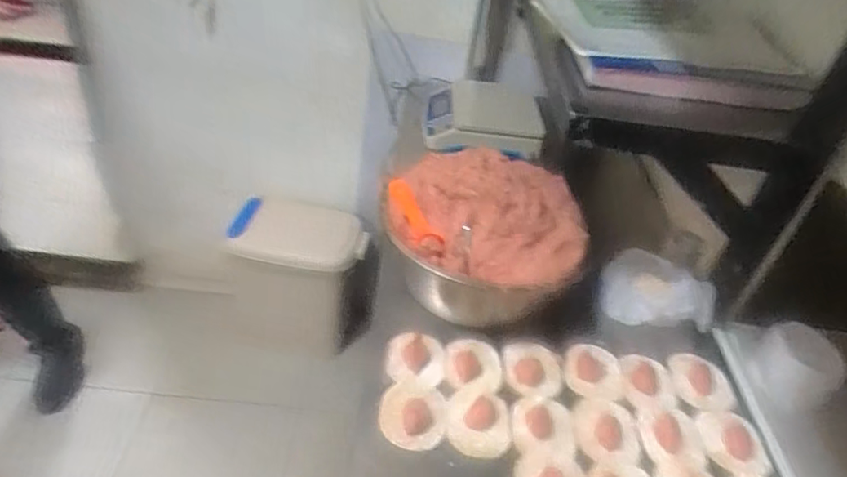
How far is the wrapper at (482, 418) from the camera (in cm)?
63.5
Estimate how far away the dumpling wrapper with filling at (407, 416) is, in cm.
63.2
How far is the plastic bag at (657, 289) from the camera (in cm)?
79.0
